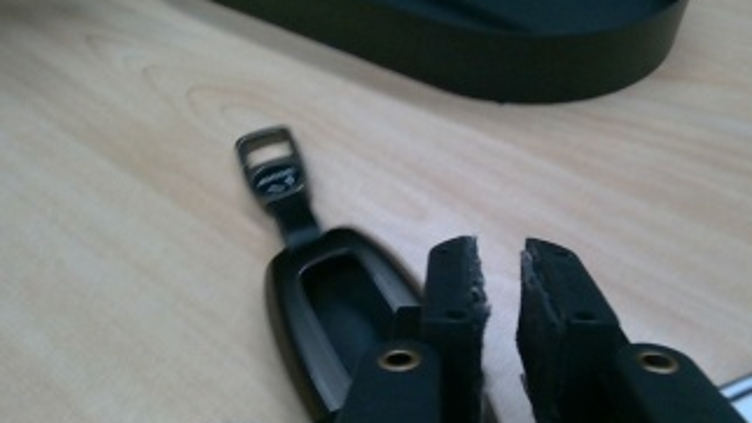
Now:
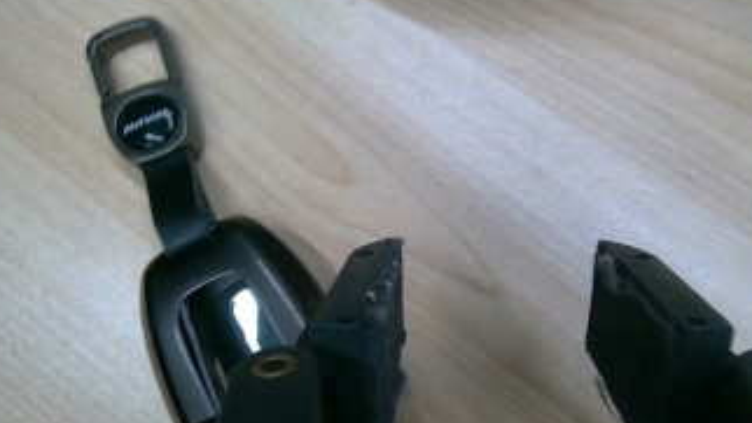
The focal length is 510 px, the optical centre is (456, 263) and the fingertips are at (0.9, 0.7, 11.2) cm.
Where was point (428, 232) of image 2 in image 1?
[489, 249]
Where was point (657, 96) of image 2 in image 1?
[651, 162]
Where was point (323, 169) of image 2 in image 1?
[403, 212]
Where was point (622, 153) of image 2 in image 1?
[633, 195]
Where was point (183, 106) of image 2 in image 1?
[301, 170]
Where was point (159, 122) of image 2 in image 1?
[285, 178]
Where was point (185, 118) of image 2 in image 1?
[303, 177]
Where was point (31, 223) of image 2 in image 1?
[173, 252]
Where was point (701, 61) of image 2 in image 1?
[679, 141]
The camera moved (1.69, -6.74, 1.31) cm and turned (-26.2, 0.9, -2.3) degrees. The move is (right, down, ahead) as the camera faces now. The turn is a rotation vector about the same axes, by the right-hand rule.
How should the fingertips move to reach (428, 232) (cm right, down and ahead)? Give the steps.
Match in image 1: (489, 249)
Lens distortion: small
Corrected for the turn = (489, 249) rotated by (26.2, -0.9, 2.3) degrees = (490, -4)
Disparity in y = -4 - 232 = -236 px
Pixels from centre = -4 - 263 = -267 px
Depth = (focal length * move down - pixels from centre * move ahead) / disparity = (510 * (-6.74) - (-267) * 1.31) / (-236) = (-3437.4 - (-349.77)) / (-236) = -3087.63 / (-236) = 13.1 cm
Right of the camera = (x - centre x) * depth / focal length = (428 - 456) * 13.1 / 510 = -0.7 cm
Down from the camera = (y - centre y) * depth / focal length = (232 - 263) * 13.1 / 510 = -0.8 cm
Offset = (right, down, depth) - fingertips = (-0.7, -0.8, 13.1) - (0.9, 0.7, 11.2) = (-1.6, -1.5, 1.9) cm
If I closed now, would that point be between the fingertips? no
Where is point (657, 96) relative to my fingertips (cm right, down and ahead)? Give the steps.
Match in image 1: (651, 162)
Lens distortion: small
Corrected for the turn = (651, 162) rotated by (26.2, -0.9, 2.3) degrees = (695, -114)
Disparity in y = -114 - 96 = -210 px
Pixels from centre = -114 - 263 = -377 px
Depth = (focal length * move down - pixels from centre * move ahead) / disparity = (510 * (-6.74) - (-377) * 1.31) / (-210) = (-3437.4 - (-493.87)) / (-210) = -2943.53 / (-210) = 14.0 cm
Right of the camera = (x - centre x) * depth / focal length = (657 - 456) * 14.0 / 510 = 5.5 cm
Down from the camera = (y - centre y) * depth / focal length = (96 - 263) * 14.0 / 510 = -4.6 cm
Offset = (right, down, depth) - fingertips = (5.5, -4.6, 14.0) - (0.9, 0.7, 11.2) = (4.6, -5.3, 2.8) cm
If I closed now, would that point be between the fingertips? no
